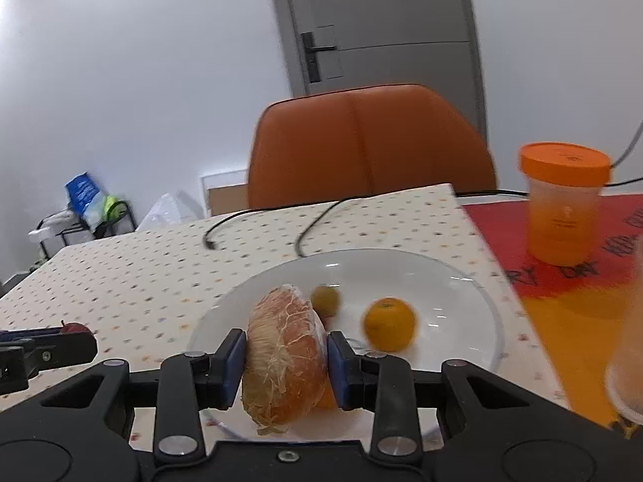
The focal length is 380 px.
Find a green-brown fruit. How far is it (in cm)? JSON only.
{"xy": [325, 298], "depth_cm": 28.9}
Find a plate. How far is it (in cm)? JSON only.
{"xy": [453, 283], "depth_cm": 25.9}
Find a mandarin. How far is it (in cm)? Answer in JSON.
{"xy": [389, 322], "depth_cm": 23.9}
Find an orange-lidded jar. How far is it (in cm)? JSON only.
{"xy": [564, 208], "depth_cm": 27.6}
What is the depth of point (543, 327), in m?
0.240
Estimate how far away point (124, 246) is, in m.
0.569
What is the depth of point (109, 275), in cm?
47.6
